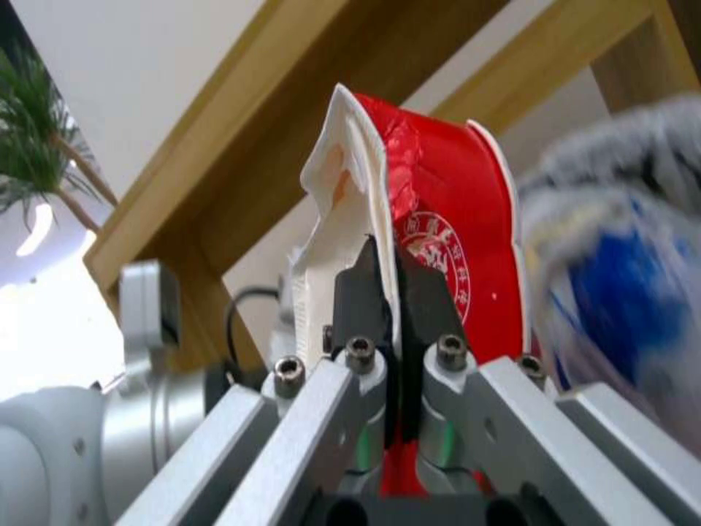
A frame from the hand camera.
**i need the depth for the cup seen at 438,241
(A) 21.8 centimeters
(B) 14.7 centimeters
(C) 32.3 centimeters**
(B)

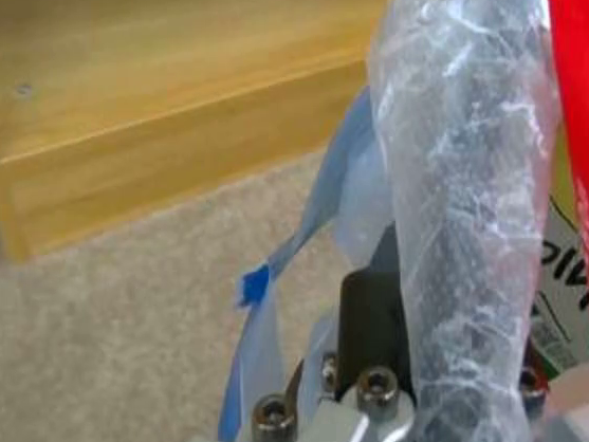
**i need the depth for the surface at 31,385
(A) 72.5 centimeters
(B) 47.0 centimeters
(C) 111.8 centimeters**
(B)

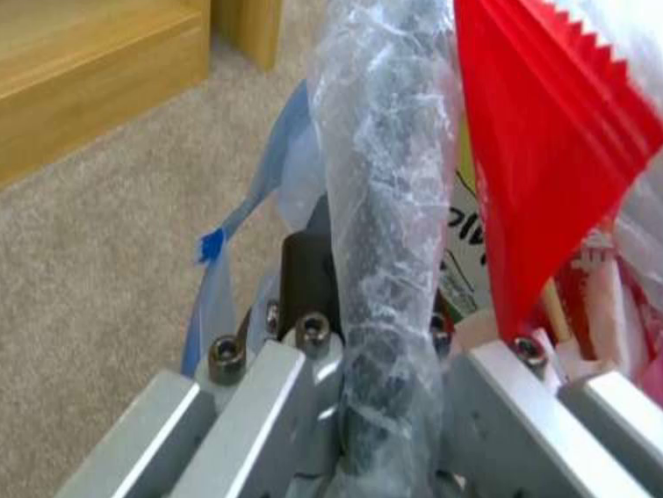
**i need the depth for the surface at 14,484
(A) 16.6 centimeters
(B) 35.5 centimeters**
(B)

